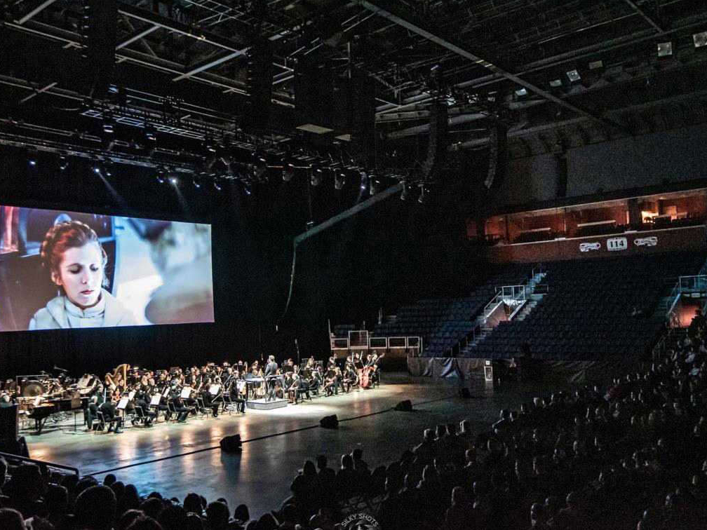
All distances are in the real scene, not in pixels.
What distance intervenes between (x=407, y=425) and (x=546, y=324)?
926 cm

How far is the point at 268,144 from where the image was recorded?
15224 mm

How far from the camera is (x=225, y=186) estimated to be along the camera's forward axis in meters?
20.3

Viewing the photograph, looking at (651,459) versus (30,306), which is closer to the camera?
(651,459)

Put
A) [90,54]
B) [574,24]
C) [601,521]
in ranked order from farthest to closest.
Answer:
[574,24], [90,54], [601,521]

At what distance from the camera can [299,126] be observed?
8.58m

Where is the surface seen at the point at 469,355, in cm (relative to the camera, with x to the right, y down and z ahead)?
(371, 290, 1961)

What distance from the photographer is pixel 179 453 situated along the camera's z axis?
9.78 metres

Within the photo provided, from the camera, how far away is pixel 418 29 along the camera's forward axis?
10844 mm

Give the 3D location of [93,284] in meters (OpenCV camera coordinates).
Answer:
(-6.78, 0.50, 16.12)

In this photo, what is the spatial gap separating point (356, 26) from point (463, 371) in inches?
470

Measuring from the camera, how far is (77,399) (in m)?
13.1

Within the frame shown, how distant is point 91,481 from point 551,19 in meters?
11.6

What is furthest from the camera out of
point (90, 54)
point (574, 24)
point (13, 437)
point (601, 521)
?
point (574, 24)

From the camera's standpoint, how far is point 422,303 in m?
24.0

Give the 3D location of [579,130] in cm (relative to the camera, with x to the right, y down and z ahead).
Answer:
(888, -527, 2407)

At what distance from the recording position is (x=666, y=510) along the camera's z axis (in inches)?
121

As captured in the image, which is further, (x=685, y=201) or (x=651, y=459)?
(x=685, y=201)

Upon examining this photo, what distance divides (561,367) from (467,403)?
4399 mm

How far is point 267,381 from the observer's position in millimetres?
15823

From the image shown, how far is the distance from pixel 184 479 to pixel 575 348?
41.7 ft

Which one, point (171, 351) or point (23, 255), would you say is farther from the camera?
point (171, 351)

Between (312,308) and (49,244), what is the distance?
31.9 ft
